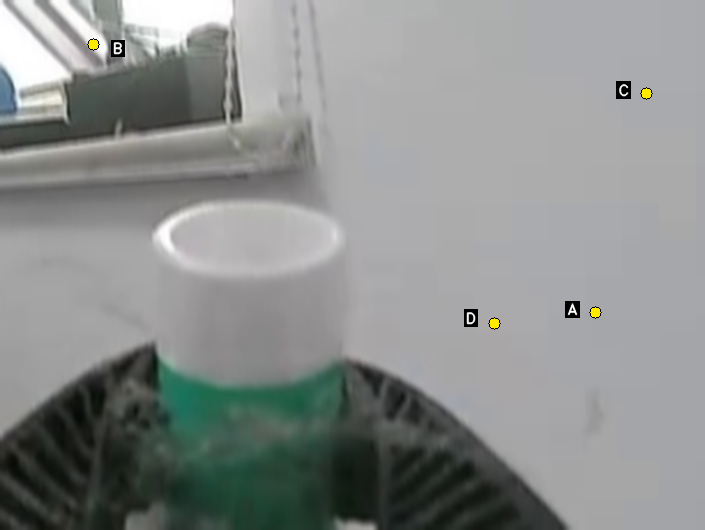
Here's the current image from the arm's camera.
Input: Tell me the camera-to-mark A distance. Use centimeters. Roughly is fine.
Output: Mark A sits about 51 cm away.
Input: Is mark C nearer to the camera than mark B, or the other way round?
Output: Mark C sits closer.
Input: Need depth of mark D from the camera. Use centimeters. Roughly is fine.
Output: 56 cm, roughly.
